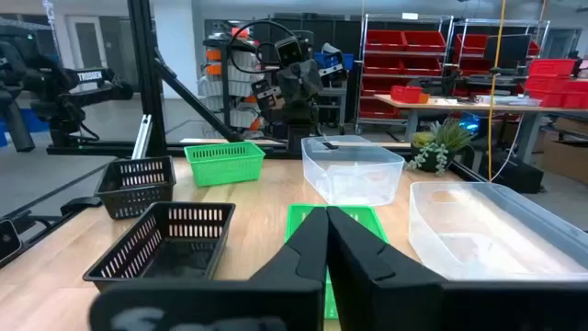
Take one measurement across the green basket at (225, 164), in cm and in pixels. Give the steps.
True size: about 13.2 cm
Edge pixels: (191, 166), (262, 160)
Size in the image = sqrt((262 - 191)^2 + (166 - 160)^2) = 71 px
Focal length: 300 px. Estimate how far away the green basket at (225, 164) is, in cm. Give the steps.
Distance = focal length * true size / size in the image = 300 * 13.2 / 71 = 55.8 cm
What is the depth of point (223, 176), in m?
0.577
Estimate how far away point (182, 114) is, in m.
4.096
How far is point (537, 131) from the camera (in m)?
2.570
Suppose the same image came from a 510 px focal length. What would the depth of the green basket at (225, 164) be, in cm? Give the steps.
Distance = focal length * true size / size in the image = 510 * 13.2 / 71 = 94.8 cm
